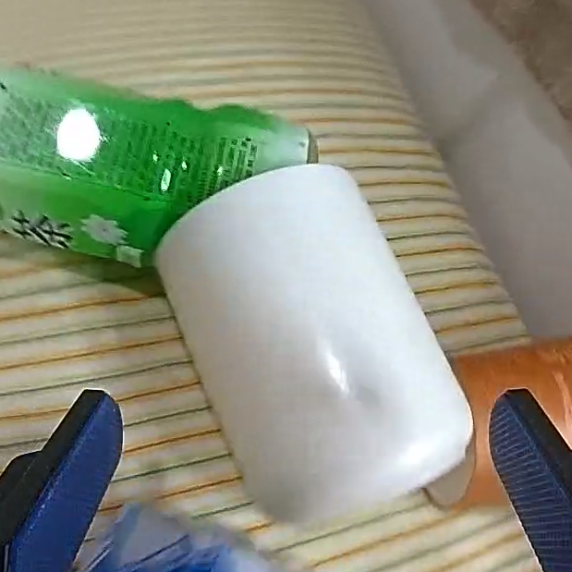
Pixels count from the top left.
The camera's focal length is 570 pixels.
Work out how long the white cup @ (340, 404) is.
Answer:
0.094 m
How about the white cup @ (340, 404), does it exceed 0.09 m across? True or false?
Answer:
false
